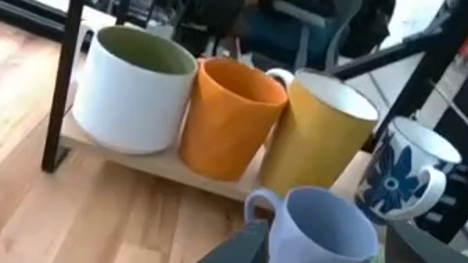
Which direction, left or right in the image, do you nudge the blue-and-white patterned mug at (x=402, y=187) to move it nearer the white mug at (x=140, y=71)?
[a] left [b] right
[a] left
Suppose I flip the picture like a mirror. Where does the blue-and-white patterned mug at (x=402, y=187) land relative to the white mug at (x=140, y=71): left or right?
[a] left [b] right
[a] left
